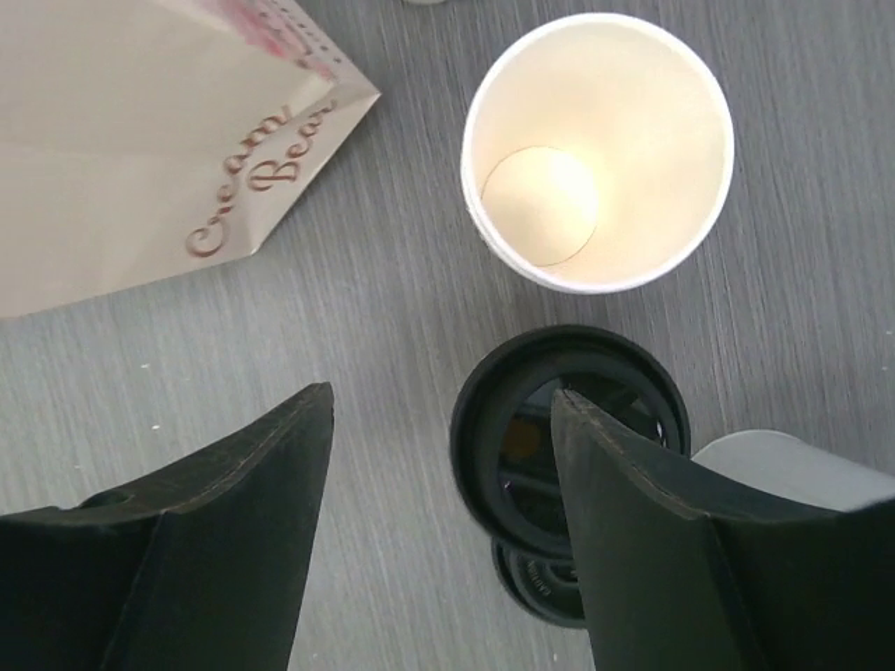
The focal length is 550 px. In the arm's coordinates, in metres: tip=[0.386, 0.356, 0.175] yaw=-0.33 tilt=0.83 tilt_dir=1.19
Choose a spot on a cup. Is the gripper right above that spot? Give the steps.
Cup: at (585, 210)
Spot straight below the gripper: (428, 353)
Error right in the image ≈ 0.084 m
Error up in the image ≈ 0.078 m
Image right, in the arm's axes = (cos(yaw), sin(yaw)) = (cos(-0.33), sin(-0.33)) = (0.946, -0.324)
Image up, in the arm's axes = (-sin(yaw), cos(yaw)) = (0.324, 0.946)
Move = error right × image right + error up × image up = 0.084 × (0.946, -0.324) + 0.078 × (0.324, 0.946) = (0.105, 0.047) m
Goal = tip + move = (0.386, 0.356) + (0.105, 0.047) = (0.491, 0.403) m
Distance to move = √(0.105² + 0.047²) = 0.115 m
Lined up (within 0.02 m)? 0.115 ≥ 0.02, so no
